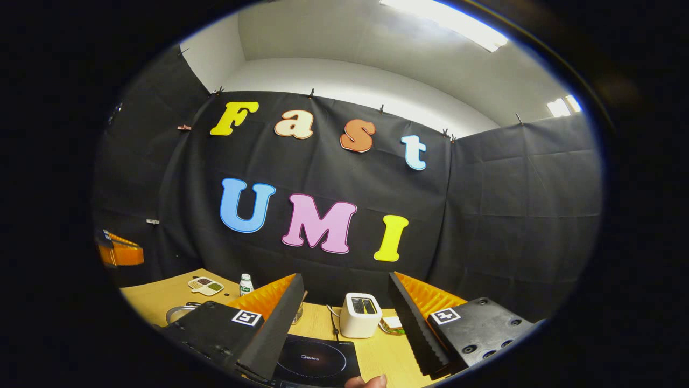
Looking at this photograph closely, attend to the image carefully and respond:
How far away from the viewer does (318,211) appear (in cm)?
95.6

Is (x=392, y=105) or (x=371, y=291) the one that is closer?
(x=371, y=291)

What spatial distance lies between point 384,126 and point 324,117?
1.426 feet

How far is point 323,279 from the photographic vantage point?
0.886 metres

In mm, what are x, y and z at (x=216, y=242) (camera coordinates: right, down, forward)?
(-758, 293, 782)

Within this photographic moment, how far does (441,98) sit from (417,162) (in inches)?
74.78

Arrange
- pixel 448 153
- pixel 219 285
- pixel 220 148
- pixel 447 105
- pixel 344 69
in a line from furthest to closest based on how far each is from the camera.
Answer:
pixel 447 105 → pixel 344 69 → pixel 448 153 → pixel 220 148 → pixel 219 285

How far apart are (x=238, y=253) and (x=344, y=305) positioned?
26.52 inches

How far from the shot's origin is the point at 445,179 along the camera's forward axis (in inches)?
45.15

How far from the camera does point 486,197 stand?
2.696ft

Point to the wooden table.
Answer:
(156, 299)

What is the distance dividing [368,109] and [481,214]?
45.69 inches

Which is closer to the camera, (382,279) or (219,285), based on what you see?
(219,285)

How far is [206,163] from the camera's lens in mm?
807

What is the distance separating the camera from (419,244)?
1.018 m

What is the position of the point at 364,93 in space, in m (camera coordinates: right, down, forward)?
(0.184, -1.164, 1.413)

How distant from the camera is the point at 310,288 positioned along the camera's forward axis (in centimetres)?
86.5

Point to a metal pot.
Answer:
[178,312]

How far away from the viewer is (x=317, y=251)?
0.911 meters
